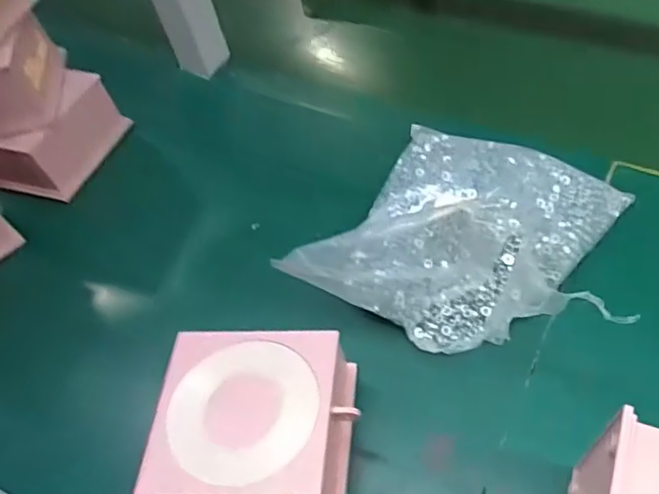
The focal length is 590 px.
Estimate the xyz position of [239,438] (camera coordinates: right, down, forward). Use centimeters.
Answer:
(-4.9, 10.9, 33.3)

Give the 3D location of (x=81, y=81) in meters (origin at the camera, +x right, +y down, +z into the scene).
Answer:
(-0.210, -0.141, 0.567)

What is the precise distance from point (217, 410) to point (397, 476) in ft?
0.392

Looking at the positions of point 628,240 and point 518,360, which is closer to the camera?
point 518,360

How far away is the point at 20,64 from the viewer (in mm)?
522

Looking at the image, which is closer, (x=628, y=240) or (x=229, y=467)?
(x=229, y=467)

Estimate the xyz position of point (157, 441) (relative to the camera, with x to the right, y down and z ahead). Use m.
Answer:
(-0.095, 0.111, 0.341)

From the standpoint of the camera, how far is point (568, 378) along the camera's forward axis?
0.377 metres

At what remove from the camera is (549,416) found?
36.4cm

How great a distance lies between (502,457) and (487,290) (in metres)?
0.115

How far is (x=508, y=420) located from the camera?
36.8 cm

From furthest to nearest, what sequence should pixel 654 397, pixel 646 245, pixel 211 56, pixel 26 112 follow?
pixel 211 56, pixel 26 112, pixel 646 245, pixel 654 397

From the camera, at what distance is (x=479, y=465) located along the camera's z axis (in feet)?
1.159

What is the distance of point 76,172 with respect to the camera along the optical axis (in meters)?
0.566

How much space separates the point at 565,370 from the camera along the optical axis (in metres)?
0.380

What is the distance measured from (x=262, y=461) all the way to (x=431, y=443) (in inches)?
4.44

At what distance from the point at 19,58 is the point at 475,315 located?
1.359ft

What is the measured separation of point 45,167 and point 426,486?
0.408 metres

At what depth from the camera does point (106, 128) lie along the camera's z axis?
590 millimetres

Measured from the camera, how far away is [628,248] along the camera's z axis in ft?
1.559

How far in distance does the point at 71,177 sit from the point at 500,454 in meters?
0.435

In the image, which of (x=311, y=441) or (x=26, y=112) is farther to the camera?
(x=26, y=112)

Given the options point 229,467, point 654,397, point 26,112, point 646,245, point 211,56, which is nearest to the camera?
point 229,467
